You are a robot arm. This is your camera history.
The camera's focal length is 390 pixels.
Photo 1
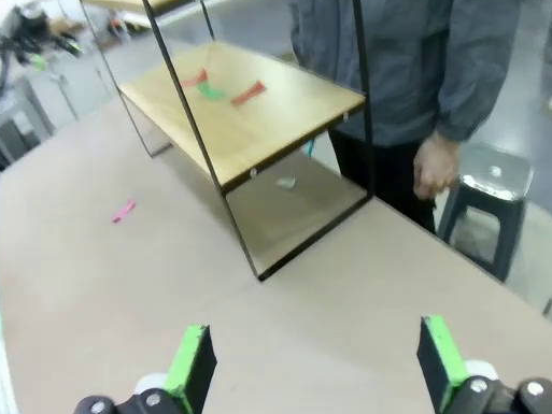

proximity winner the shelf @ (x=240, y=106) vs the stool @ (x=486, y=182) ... the shelf
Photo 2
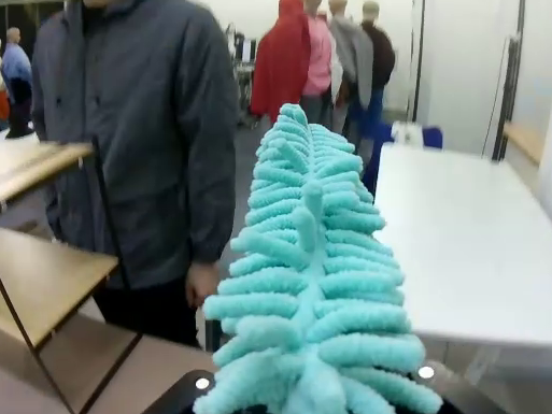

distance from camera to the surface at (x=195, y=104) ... 0.685 metres
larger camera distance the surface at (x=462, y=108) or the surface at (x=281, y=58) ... the surface at (x=462, y=108)
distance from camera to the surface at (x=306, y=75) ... 2.170 metres
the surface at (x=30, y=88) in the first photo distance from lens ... 2.260 metres
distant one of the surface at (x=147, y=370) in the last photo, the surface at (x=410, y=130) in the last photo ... the surface at (x=410, y=130) in the last photo
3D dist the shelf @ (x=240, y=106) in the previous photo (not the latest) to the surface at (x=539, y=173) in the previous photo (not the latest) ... 1.595 metres
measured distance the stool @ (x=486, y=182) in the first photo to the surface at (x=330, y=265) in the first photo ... 0.841 metres
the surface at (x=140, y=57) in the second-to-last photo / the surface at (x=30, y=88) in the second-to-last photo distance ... 1.949 metres
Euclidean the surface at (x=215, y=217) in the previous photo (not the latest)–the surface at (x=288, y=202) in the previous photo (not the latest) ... 0.113 metres
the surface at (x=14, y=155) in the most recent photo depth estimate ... 0.448 metres
